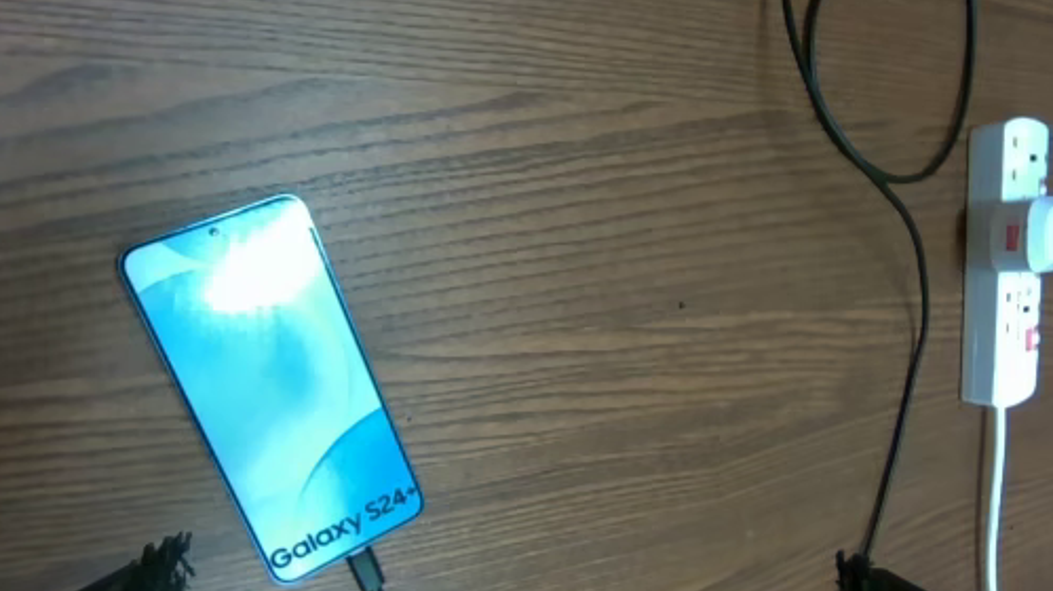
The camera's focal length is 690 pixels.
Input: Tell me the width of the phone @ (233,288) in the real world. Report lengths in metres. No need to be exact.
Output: 0.07 metres
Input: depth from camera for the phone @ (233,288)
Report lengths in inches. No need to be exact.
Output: 11 inches
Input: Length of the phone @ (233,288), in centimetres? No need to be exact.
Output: 16 centimetres
